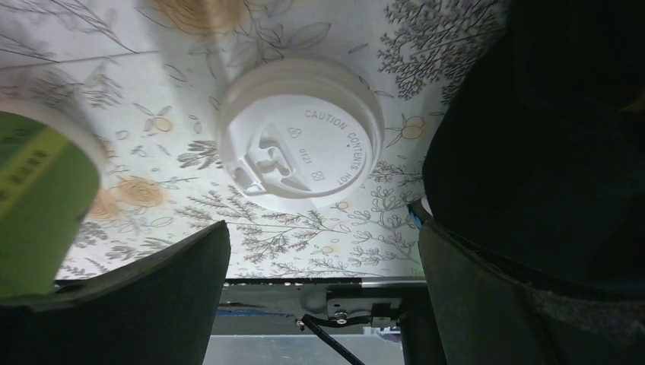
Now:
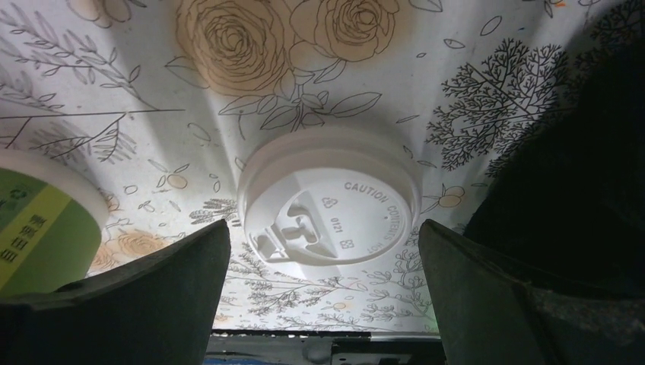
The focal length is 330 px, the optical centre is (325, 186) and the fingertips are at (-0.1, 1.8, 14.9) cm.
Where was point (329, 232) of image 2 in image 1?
[299, 164]
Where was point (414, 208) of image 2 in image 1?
[376, 138]
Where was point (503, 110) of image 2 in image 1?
[446, 33]
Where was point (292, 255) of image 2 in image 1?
[269, 188]
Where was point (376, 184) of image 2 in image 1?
[333, 110]
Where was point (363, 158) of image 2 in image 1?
[320, 87]
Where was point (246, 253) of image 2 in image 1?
[233, 196]
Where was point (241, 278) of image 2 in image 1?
[233, 223]
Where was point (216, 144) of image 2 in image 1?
[191, 85]
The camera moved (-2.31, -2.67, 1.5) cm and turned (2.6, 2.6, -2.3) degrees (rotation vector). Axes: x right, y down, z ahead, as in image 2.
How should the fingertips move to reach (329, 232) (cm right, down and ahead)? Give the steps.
In image 1: (299, 164)
Lens distortion: small
With the camera's turn undone = (299, 164) rotated by (-2.6, -2.6, 2.3) degrees = (285, 178)
Shift in y = 178 - 232 = -54 px
Pixels from centre = 178 - 186 = -8 px
Depth = (focal length * move down - pixels from centre * move ahead) / shift = (330 * (-2.67) - (-8) * 1.5) / (-54) = (-881.1 - (-12)) / (-54) = -869.1 / (-54) = 16.1 cm
Right of the camera = (x - centre x) * depth / focal length = (329 - 325) * 16.1 / 330 = 0.2 cm
Down from the camera = (y - centre y) * depth / focal length = (232 - 186) * 16.1 / 330 = 2.2 cm
Offset = (right, down, depth) - fingertips = (0.2, 2.2, 16.1) - (-0.1, 1.8, 14.9) = (0.3, 0.4, 1.2) cm
Between the fingers? maybe
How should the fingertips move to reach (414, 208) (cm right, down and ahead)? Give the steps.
In image 1: (376, 138)
Lens distortion: small
With the camera's turn undone = (376, 138) rotated by (-2.6, -2.6, 2.3) degrees = (362, 155)
Shift in y = 155 - 208 = -53 px
Pixels from centre = 155 - 186 = -31 px
Depth = (focal length * move down - pixels from centre * move ahead) / shift = (330 * (-2.67) - (-31) * 1.5) / (-53) = (-881.1 - (-46.5)) / (-53) = -834.6 / (-53) = 15.7 cm
Right of the camera = (x - centre x) * depth / focal length = (414 - 325) * 15.7 / 330 = 4.2 cm
Down from the camera = (y - centre y) * depth / focal length = (208 - 186) * 15.7 / 330 = 1.0 cm
Offset = (right, down, depth) - fingertips = (4.2, 1.0, 15.7) - (-0.1, 1.8, 14.9) = (4.3, -0.8, 0.8) cm
Between the fingers? maybe
